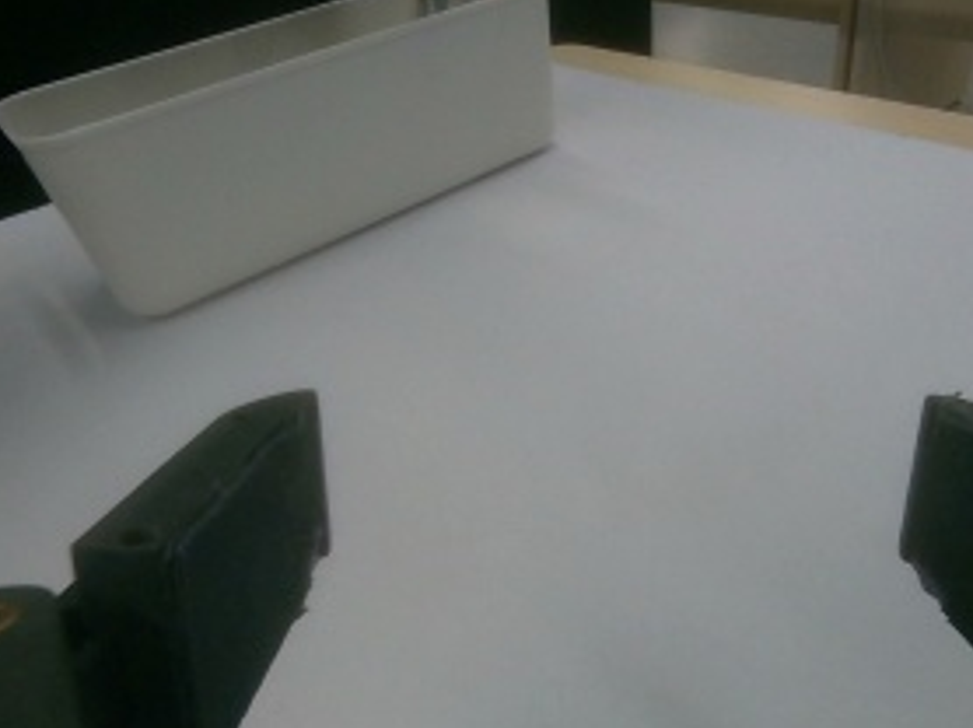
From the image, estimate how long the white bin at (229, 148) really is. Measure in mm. 255 mm
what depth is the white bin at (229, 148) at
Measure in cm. 34.7 cm
